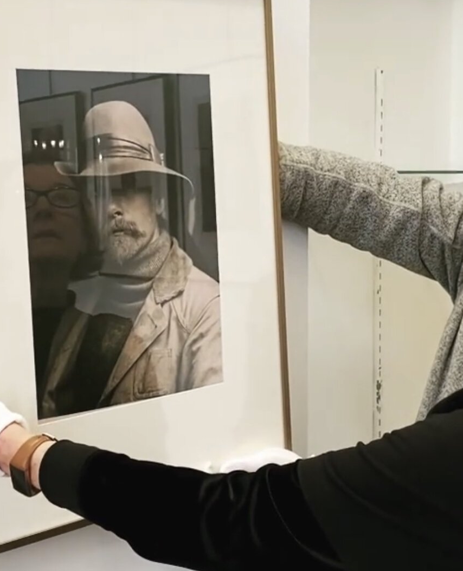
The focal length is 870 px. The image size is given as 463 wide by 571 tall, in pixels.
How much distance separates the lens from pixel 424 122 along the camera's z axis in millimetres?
1675

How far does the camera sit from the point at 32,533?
2.95 feet

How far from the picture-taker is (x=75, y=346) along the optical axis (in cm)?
90

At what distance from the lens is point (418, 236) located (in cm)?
125

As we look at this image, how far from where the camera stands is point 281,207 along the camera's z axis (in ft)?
3.70

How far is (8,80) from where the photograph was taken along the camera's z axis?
821 millimetres

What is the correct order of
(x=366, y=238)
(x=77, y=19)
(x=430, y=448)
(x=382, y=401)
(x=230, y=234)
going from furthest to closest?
1. (x=382, y=401)
2. (x=366, y=238)
3. (x=230, y=234)
4. (x=77, y=19)
5. (x=430, y=448)

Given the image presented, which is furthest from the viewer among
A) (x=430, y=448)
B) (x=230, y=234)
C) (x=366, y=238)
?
(x=366, y=238)

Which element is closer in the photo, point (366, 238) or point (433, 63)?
point (366, 238)

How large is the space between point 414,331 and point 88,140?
3.08 ft

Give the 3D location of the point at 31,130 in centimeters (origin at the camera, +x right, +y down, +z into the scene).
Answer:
(-19, -15, 84)

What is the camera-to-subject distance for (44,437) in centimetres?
83

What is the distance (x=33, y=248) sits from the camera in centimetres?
86

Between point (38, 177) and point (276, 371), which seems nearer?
point (38, 177)

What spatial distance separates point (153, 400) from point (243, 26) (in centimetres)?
44

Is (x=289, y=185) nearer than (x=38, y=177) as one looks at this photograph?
No

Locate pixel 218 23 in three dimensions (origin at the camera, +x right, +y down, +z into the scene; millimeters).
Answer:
(-15, -298, 982)

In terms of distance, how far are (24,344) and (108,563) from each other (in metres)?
0.29

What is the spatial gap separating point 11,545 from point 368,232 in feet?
2.07

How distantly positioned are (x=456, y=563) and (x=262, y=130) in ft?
1.78

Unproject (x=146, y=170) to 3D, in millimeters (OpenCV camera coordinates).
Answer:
(-90, -122, 933)

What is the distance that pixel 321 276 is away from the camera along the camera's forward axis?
1.52 metres

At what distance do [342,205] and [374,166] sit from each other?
0.32ft
